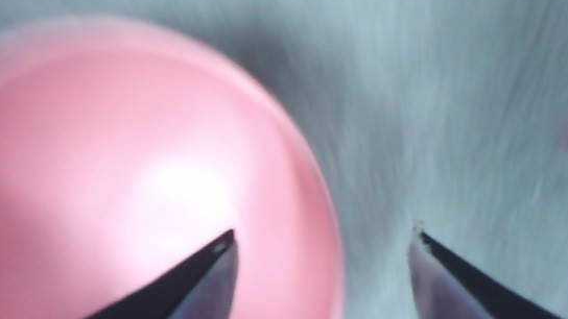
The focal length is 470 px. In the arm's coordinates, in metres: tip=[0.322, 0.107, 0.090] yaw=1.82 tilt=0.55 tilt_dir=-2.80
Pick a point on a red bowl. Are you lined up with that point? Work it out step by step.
Red bowl: at (134, 146)
Where the gripper would land: (330, 239)
Error right in the image ≈ -0.080 m
Error up in the image ≈ 0.036 m
Image right, in the arm's axes = (cos(yaw), sin(yaw)) = (cos(1.82), sin(1.82)) = (-0.247, 0.969)
Image up, in the arm's axes = (-sin(yaw), cos(yaw)) = (-0.969, -0.247)
Move = error right × image right + error up × image up = -0.080 × (-0.247, 0.969) + 0.036 × (-0.969, -0.247) = (-0.015, -0.086) m
New position = tip + move = (0.322, 0.107) + (-0.015, -0.086) = (0.307, 0.021) m
Distance to move = √((-0.015)² + (-0.086)²) = 0.087 m
Lined up (within 0.02 m)? 0.087 ≥ 0.02, so no
